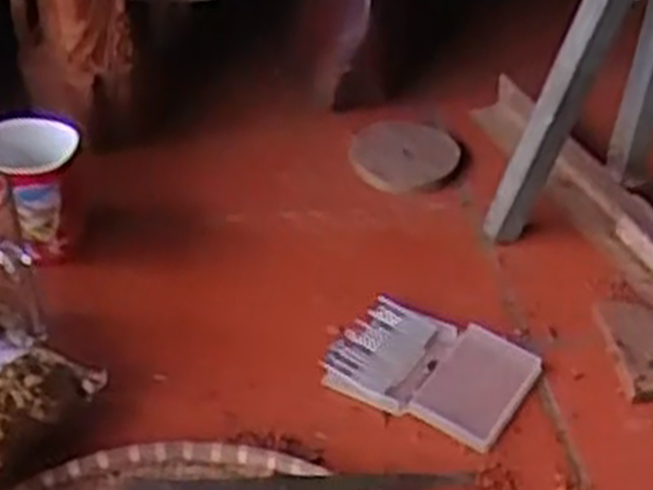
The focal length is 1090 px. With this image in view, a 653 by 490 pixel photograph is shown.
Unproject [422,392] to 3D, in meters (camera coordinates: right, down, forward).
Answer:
(0.066, 0.101, 0.743)

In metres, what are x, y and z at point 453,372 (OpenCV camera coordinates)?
(0.089, 0.090, 0.761)

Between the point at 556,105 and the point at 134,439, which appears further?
the point at 556,105

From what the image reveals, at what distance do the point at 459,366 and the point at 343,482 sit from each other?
14.1 cm

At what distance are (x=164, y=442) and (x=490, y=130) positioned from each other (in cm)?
43.6

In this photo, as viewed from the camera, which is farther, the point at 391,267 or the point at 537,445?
the point at 391,267

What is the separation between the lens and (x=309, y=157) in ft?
3.26

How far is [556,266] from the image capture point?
0.87 m

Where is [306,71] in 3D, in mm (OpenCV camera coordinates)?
(-18, -162, 1042)

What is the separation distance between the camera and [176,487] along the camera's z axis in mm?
683

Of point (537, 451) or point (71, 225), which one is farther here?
point (71, 225)

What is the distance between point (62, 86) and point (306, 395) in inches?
15.97

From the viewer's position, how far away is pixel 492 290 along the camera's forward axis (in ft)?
2.81

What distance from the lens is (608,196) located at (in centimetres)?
87.4

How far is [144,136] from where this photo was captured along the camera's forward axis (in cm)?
100.6

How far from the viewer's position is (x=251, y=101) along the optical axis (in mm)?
1037

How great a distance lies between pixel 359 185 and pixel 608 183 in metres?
0.22

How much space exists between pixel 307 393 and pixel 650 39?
36.6 centimetres

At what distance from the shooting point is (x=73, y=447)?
2.250ft

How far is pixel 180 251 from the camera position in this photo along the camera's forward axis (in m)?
0.89

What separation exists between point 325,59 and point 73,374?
44.4 centimetres

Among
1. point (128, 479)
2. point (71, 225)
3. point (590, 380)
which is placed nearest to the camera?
point (128, 479)

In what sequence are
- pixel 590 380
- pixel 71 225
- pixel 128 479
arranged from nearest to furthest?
pixel 128 479, pixel 590 380, pixel 71 225
